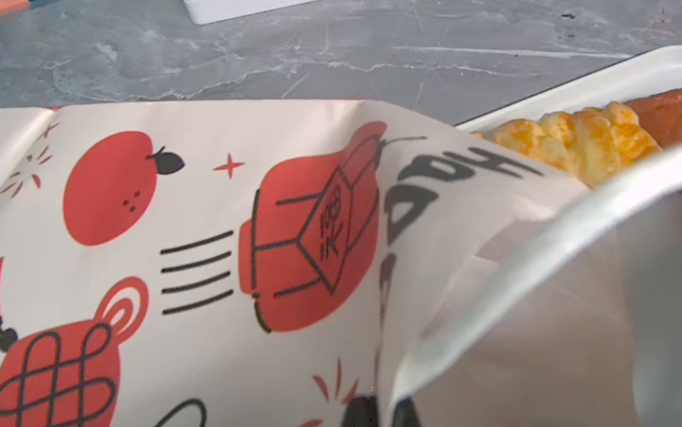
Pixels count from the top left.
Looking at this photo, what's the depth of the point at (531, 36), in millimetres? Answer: Approximately 385 mm.
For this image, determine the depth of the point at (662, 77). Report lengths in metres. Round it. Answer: Around 0.35 m.
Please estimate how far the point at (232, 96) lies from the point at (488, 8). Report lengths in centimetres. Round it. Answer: roughly 20 cm
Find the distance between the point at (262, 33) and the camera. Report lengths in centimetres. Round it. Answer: Somewhere near 42 cm.
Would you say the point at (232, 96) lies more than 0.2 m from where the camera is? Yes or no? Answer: yes
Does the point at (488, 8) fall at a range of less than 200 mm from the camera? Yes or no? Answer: no
